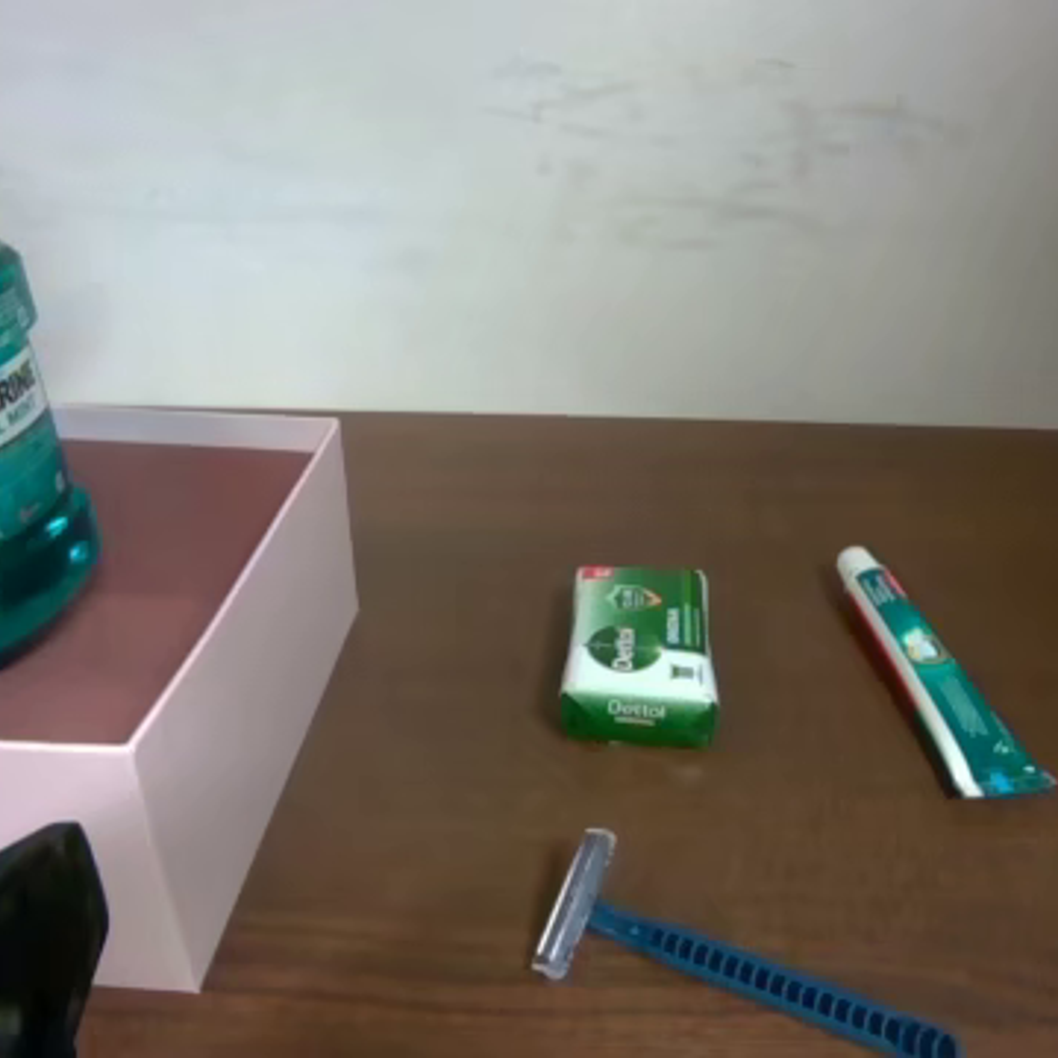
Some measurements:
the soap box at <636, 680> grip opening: 5 cm.
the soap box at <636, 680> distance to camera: 35 cm.
